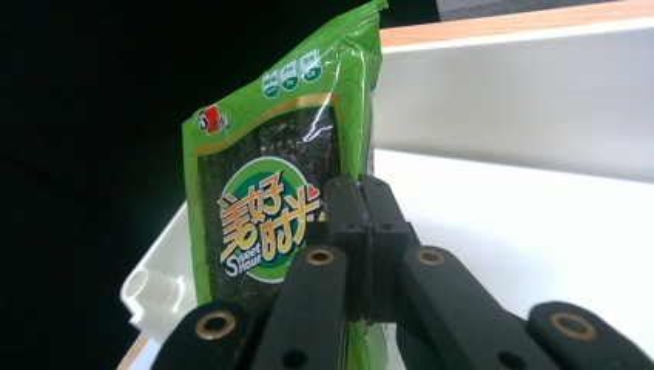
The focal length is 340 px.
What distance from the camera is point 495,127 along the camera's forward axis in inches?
7.38

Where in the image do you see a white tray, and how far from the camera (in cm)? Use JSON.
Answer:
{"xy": [540, 99], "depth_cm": 16.1}

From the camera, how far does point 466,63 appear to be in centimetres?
16.9

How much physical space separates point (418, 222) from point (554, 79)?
0.102 metres

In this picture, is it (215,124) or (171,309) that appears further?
(171,309)

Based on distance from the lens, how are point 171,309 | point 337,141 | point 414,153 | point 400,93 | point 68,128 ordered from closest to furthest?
1. point 337,141
2. point 171,309
3. point 400,93
4. point 414,153
5. point 68,128

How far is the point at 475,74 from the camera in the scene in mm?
171

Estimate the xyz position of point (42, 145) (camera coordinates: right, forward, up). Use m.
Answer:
(-0.645, 0.756, 0.091)

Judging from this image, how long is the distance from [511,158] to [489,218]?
40 millimetres

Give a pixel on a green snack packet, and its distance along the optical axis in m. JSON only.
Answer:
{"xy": [281, 191], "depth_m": 0.138}

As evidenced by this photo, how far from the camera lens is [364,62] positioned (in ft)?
0.398

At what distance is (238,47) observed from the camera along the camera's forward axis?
3.472 ft

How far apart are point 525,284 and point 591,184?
6.5 cm

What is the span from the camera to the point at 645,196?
158 mm

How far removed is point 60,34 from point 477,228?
3.095ft

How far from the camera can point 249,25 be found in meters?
1.071

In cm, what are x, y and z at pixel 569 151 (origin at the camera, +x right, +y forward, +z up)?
(12.7, 17.2, 1.8)

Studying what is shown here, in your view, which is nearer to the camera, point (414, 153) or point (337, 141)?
point (337, 141)

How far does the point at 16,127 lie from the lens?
2.361 ft
